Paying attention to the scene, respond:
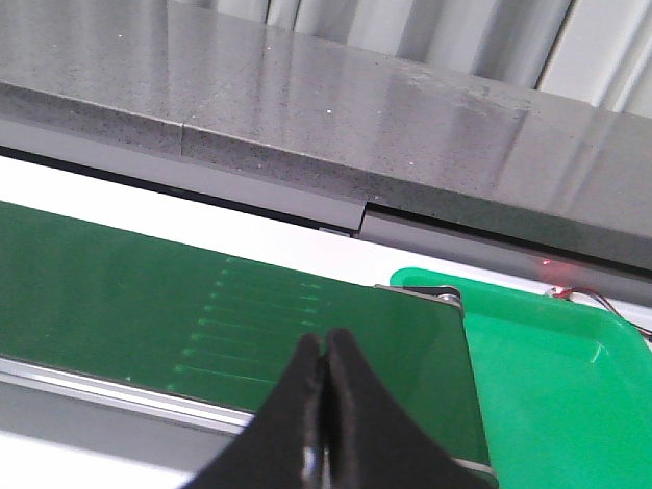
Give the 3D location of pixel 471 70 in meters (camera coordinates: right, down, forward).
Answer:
(0.308, -0.370, 1.087)

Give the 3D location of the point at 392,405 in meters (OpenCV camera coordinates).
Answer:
(0.010, 0.026, 0.083)

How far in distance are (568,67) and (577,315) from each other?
2.398 feet

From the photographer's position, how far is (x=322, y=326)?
1.259ft

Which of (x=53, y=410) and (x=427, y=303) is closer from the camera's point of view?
(x=53, y=410)

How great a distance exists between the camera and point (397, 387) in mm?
350

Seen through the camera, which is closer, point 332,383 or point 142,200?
point 332,383

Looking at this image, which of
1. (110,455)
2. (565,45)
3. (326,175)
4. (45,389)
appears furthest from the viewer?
(565,45)

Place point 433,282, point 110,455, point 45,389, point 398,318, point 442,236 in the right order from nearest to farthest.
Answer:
point 45,389 < point 110,455 < point 398,318 < point 433,282 < point 442,236

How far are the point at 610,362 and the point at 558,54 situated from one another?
76.2cm

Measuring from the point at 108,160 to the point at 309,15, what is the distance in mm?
622

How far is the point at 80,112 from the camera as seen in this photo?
572 millimetres

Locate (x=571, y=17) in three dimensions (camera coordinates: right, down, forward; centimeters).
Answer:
(48.8, -45.3, 102.2)

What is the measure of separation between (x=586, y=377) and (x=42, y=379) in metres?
0.469

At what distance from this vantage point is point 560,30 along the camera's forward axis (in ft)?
3.433

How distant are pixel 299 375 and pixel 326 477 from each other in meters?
0.021

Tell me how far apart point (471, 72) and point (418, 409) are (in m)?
0.921

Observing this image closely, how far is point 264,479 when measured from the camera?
0.063 metres

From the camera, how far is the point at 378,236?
0.633 meters

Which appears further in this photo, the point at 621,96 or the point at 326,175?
the point at 621,96

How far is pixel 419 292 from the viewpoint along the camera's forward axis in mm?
450

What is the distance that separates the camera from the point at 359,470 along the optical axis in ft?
0.213

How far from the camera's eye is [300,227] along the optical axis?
62.4cm
